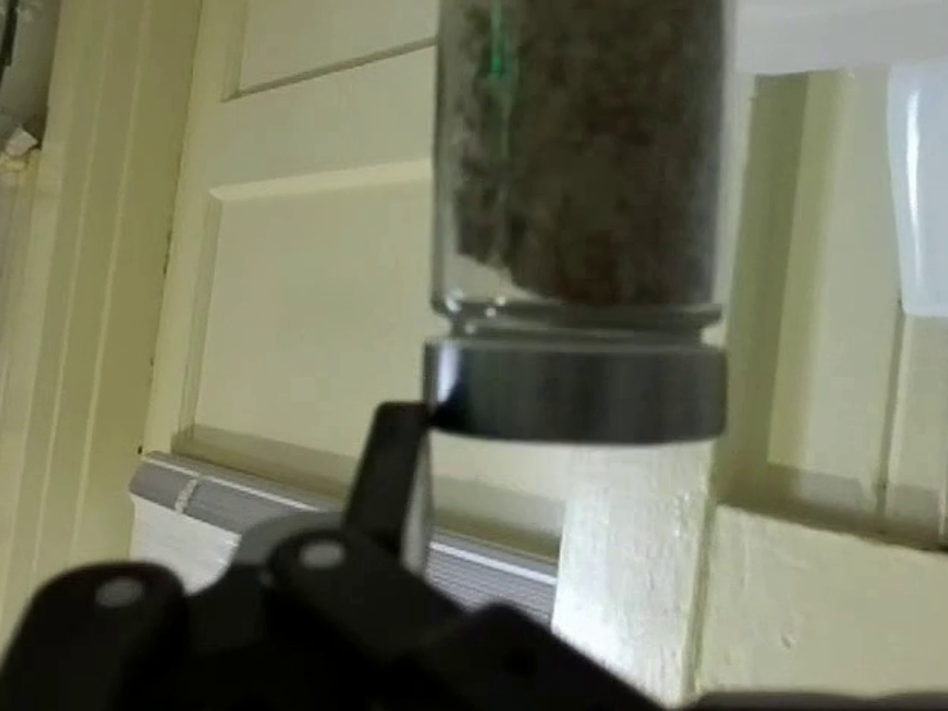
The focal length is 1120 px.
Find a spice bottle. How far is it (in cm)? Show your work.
Location: (582, 11)
Edge pixels: (437, 96), (723, 106)
Size in pixels = √((723 - 437)² + (106 - 96)²) = 286 px
Physical size ≈ 4.0 cm
Depth = focal length × physical size / size in pixels = 1120 × 4.0 / 286 = 15.7 cm
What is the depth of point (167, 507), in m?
1.09
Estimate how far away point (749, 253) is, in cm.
45.2
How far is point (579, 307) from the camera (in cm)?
14.7
